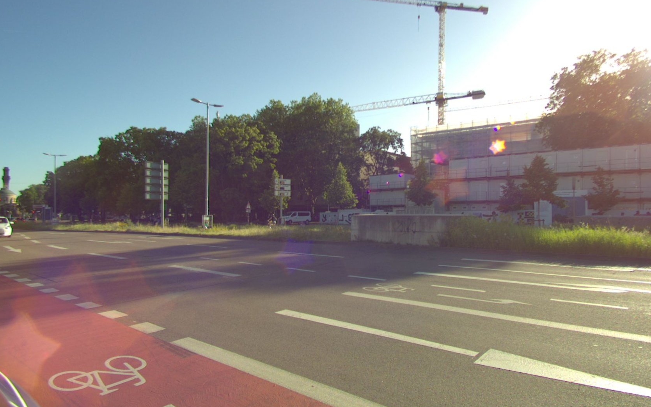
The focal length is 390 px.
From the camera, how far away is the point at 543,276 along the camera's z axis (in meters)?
7.80

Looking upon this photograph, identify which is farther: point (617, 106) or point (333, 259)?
point (617, 106)

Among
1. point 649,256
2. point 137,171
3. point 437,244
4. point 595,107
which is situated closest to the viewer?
point 649,256

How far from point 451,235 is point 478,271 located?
208 inches

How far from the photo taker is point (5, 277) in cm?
873

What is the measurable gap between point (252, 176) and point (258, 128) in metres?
10.6

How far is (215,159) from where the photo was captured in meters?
60.6

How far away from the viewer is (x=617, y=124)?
1797 inches

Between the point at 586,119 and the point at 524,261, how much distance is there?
48.8 metres

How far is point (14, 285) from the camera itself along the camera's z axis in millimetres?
7813

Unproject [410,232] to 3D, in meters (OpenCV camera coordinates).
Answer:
(3.12, 1.03, 14.16)

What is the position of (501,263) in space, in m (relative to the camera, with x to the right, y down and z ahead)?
(4.36, 1.44, 9.60)

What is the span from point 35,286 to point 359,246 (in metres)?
10.0

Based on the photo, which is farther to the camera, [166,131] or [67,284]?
[166,131]

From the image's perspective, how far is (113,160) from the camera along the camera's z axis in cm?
7634

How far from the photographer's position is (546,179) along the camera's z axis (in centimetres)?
2602

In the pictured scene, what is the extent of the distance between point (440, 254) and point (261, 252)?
232 inches

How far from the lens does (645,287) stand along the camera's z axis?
6.62 m

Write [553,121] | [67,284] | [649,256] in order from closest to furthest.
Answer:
[67,284], [649,256], [553,121]

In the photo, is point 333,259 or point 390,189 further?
point 390,189

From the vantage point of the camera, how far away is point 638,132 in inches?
2043

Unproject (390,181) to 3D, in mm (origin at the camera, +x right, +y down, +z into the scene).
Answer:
(11482, -3831, 68605)

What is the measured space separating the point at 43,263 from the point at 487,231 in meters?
13.5
